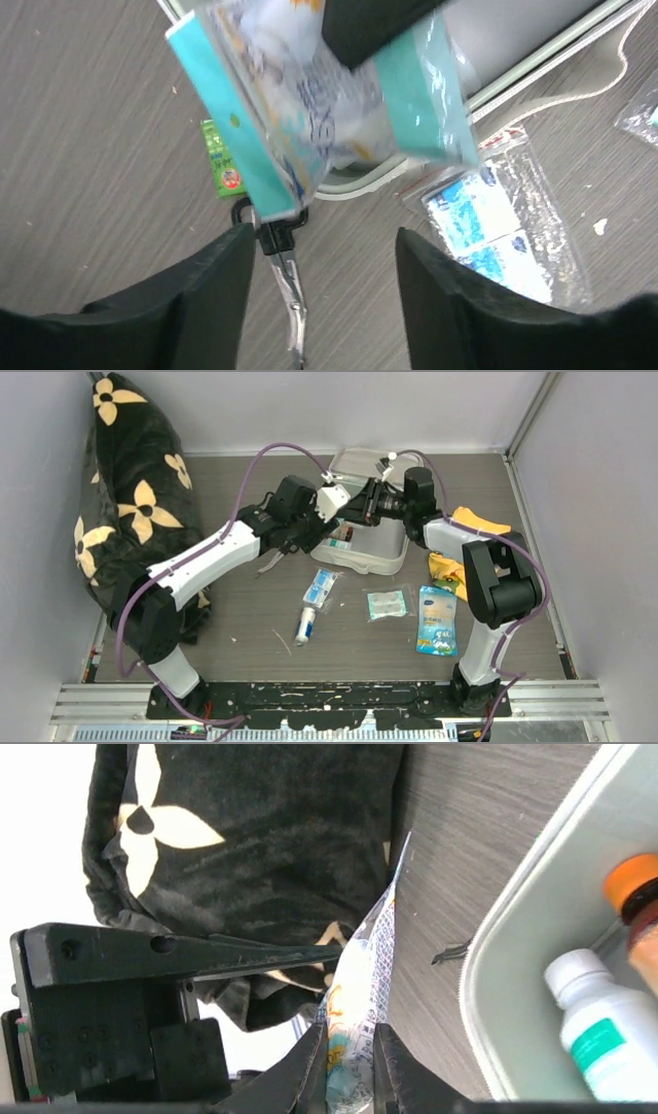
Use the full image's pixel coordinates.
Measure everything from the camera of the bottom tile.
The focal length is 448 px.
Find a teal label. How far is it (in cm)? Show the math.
Position in the image: (602, 1030)
Edges: (575, 1060), (617, 1026)
Span in the image = √((617 - 575)² + (1060 - 1026)²) = 54 px
Actual span ≈ 2.5 cm
Depth = focal length · actual span / span in the image = 448 · 2.5 / 54 = 20.7 cm
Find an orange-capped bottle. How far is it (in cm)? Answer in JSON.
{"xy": [642, 876], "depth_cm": 19.6}
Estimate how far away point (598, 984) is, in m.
0.214
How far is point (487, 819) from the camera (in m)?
0.366
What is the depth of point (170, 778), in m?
0.425
